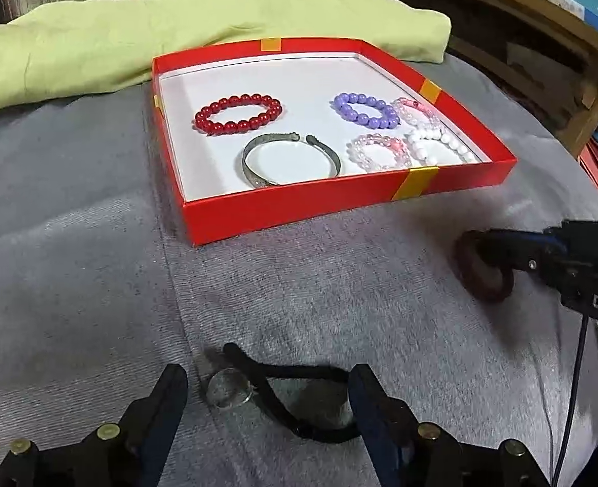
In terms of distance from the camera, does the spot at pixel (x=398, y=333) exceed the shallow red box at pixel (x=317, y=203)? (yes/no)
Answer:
No.
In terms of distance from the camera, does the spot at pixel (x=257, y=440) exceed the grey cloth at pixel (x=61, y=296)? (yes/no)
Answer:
No.
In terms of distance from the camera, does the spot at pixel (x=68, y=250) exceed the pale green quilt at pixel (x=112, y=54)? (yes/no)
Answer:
No.
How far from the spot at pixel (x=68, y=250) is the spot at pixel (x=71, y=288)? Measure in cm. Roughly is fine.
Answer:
~3 cm.
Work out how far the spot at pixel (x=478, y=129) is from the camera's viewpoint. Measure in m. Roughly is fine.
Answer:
~0.25 m.
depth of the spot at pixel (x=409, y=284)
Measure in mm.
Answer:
~160 mm.
